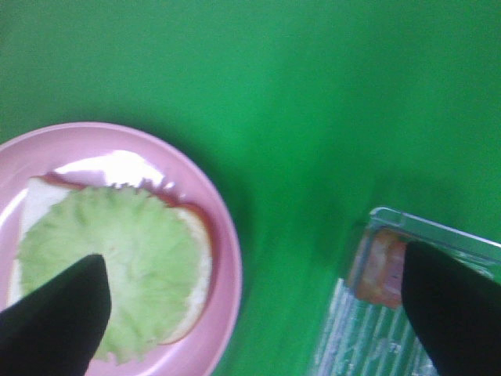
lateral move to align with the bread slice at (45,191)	Left: 13 centimeters
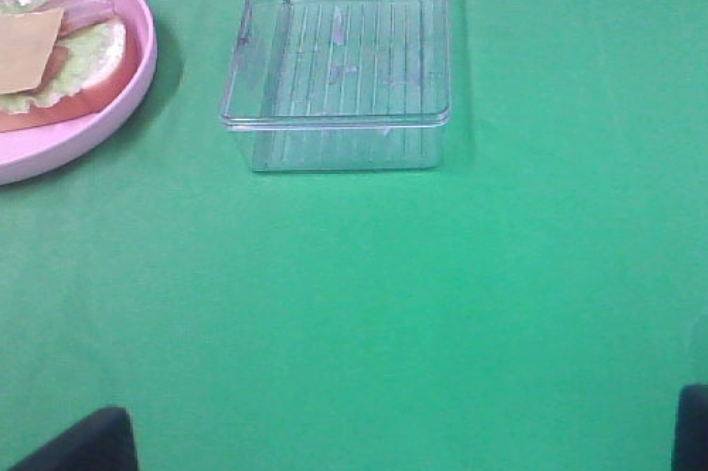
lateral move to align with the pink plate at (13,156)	Left: 23 centimeters
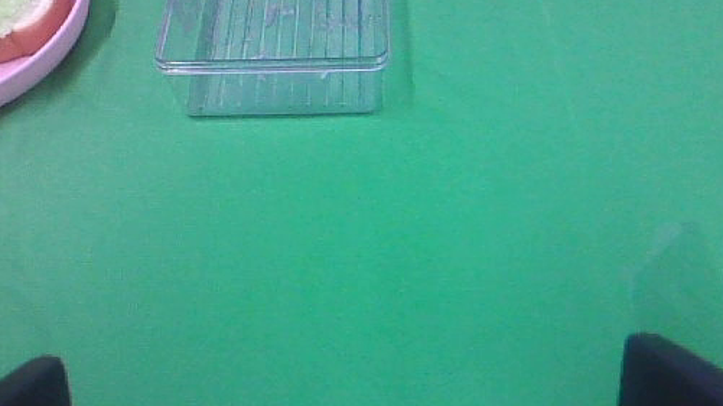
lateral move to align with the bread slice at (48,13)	Left: 17 centimeters
